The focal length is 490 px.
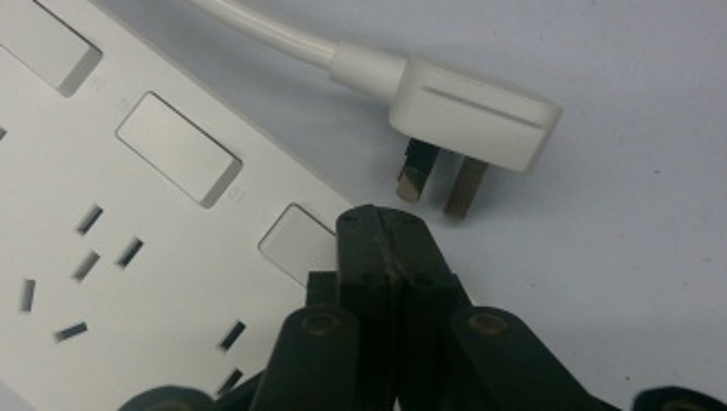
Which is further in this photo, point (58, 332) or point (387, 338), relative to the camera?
point (58, 332)

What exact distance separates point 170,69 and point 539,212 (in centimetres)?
10.4

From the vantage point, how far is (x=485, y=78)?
108mm

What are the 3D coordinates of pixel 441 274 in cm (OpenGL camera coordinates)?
(1.2, -1.1, -7.8)

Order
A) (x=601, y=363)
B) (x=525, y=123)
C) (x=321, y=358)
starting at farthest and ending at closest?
1. (x=601, y=363)
2. (x=525, y=123)
3. (x=321, y=358)

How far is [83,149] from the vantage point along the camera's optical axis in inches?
4.37

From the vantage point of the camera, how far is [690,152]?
0.462ft

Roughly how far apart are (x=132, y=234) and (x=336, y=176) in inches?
2.19

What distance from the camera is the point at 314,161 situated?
13.6 cm

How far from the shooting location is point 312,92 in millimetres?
138

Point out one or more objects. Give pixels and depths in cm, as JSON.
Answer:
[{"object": "plug", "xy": [467, 125], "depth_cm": 10.6}]

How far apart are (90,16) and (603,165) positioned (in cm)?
14.0

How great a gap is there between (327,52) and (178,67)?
3.6 cm

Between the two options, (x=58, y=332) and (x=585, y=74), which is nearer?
(x=58, y=332)

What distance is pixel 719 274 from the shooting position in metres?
0.138

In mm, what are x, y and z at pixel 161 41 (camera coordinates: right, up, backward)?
(-59, 48, -138)

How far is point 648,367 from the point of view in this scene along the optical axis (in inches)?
5.35

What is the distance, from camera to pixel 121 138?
111 mm
